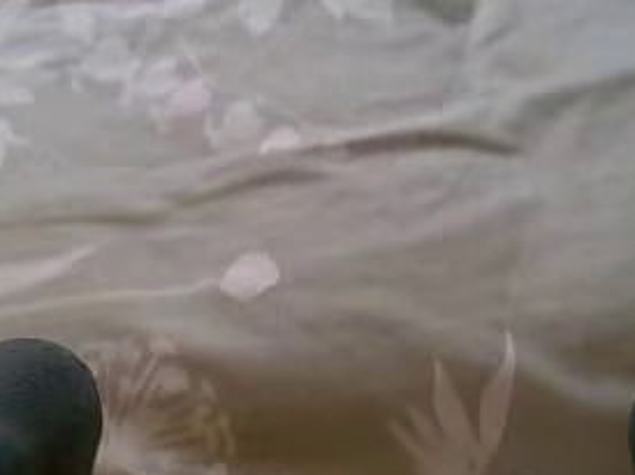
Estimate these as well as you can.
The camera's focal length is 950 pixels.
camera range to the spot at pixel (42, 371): 9 centimetres
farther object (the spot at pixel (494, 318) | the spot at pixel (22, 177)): The spot at pixel (22, 177)
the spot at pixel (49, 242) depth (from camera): 35 centimetres
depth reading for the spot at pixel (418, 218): 33 centimetres
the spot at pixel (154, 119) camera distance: 37 centimetres
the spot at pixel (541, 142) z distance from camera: 34 centimetres
